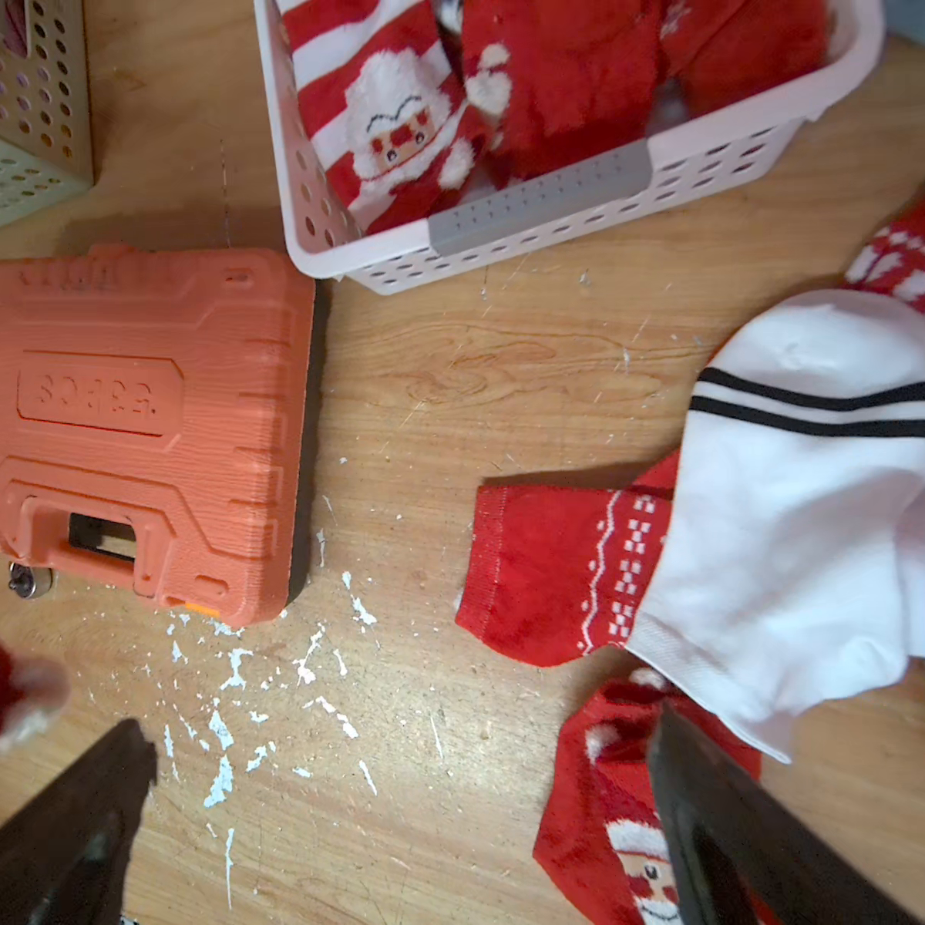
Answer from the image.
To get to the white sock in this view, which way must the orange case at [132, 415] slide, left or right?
right
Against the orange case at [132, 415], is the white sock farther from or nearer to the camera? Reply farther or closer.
closer
